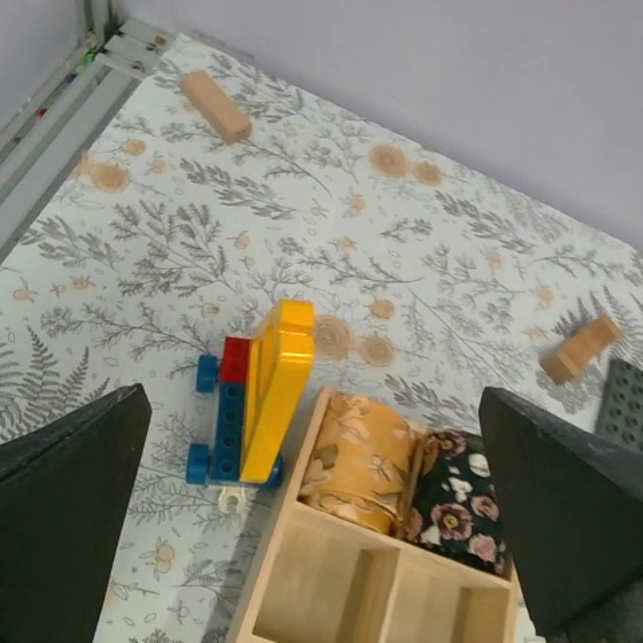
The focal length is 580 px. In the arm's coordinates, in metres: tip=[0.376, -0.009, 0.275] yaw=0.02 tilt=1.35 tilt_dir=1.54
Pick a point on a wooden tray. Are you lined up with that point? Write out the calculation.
Wooden tray: pixel (344, 586)
Where the gripper would land if lowered straight down: (211, 533)
Error right in the picture ~ 0.091 m
Error up in the picture ~ -0.031 m
Picture right, in the arm's axes = (cos(yaw), sin(yaw)) = (cos(0.02), sin(0.02)) = (1.000, 0.020)
Picture up, in the arm's axes = (-sin(yaw), cos(yaw)) = (-0.020, 1.000)
Move = error right * picture right + error up * picture up = 0.091 * (1.000, 0.020) + (-0.031) * (-0.020, 1.000) = (0.092, -0.029) m
New position = tip + move = (0.376, -0.009) + (0.092, -0.029) = (0.468, -0.038) m
Length of the move = sqrt(0.092**2 + (-0.029)**2) = 0.096 m
Lined up (within 0.02 m)? 0.096 >= 0.02, so no
